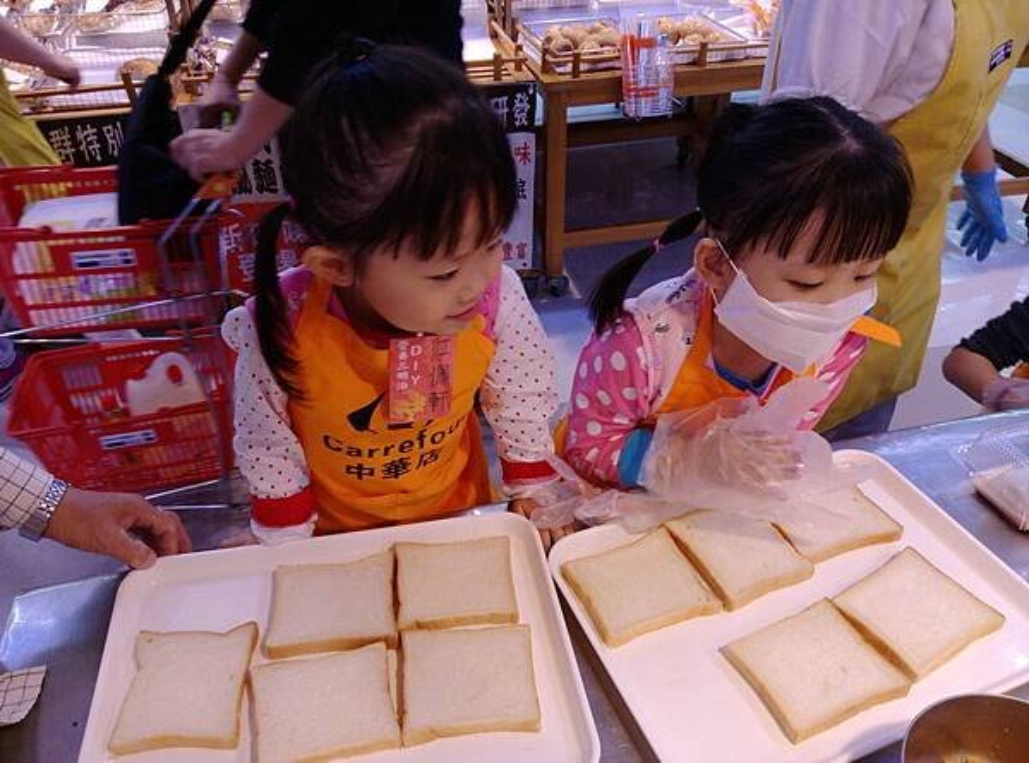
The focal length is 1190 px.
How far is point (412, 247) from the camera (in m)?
0.884
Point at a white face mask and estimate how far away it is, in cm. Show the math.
Location: (789, 323)
Edge pixels: (716, 314), (849, 328)
Size in the image = sqrt((849 - 716)^2 + (328 - 314)^2) = 134 px
True size: about 11.5 cm
Distance from the camera = focal length * true size / size in the image = 1190 * 11.5 / 134 = 102.1 cm
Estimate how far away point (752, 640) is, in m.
0.913
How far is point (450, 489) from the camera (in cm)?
114.5
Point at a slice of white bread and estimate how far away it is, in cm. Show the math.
Location: (815, 671)
Edge pixels: (722, 652), (909, 686)
Size in the image = sqrt((909 - 722)^2 + (686 - 652)^2) = 190 px
True size: about 14.3 cm
Distance from the camera = focal length * true size / size in the image = 1190 * 14.3 / 190 = 89.6 cm
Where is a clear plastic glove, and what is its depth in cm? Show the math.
Location: (736, 446)
Edge pixels: (640, 470), (815, 434)
Size in the image = sqrt((815 - 640)^2 + (470 - 434)^2) = 179 px
True size: about 15.5 cm
Distance from the camera = focal length * true size / size in the image = 1190 * 15.5 / 179 = 103.0 cm
